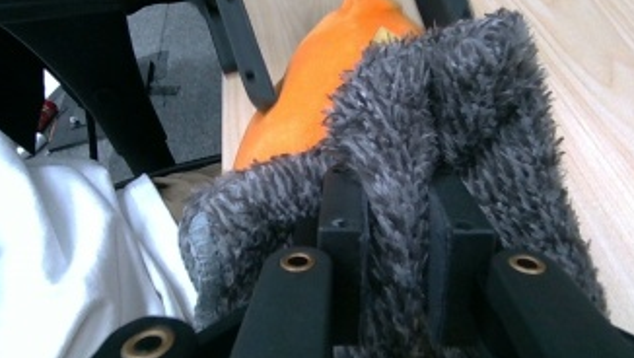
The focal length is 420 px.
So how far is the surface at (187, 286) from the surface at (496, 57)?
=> 28.4 cm
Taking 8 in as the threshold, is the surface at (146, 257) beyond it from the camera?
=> Yes
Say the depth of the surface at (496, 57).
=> 8.0 cm
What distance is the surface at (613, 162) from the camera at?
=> 20.7 cm
